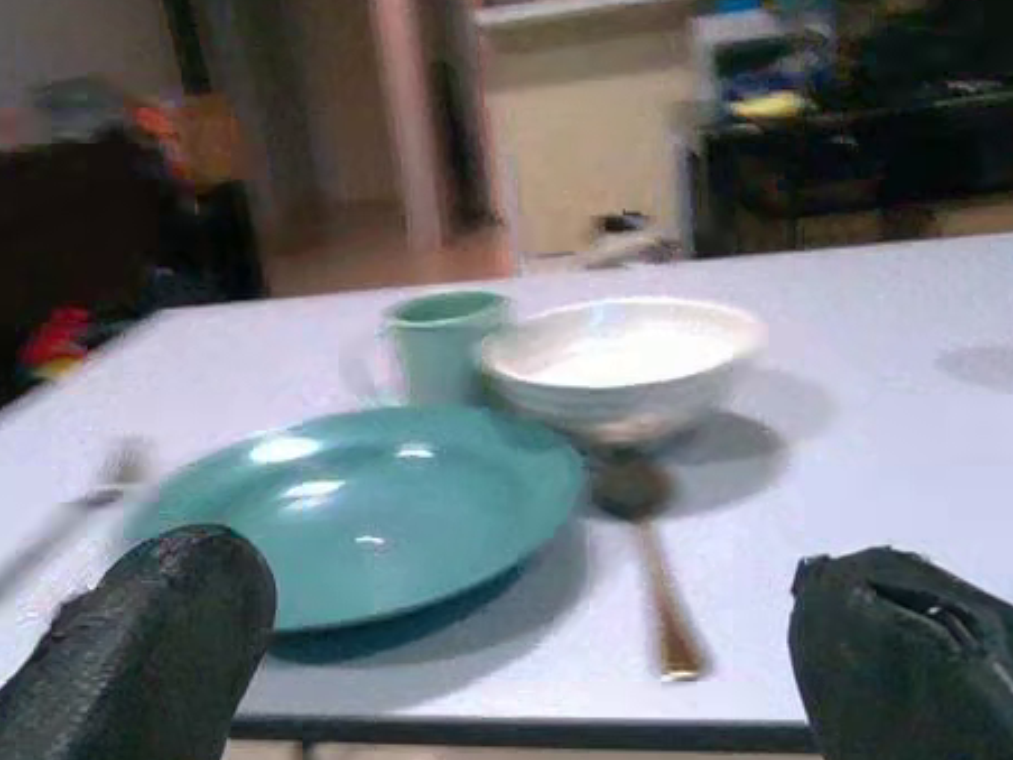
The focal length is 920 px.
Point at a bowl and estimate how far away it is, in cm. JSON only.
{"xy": [597, 368], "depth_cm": 56.5}
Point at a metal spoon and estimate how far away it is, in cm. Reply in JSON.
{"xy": [124, 469], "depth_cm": 57.0}
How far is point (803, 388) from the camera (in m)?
0.561
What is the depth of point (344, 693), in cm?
35.6
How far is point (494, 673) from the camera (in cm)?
35.7
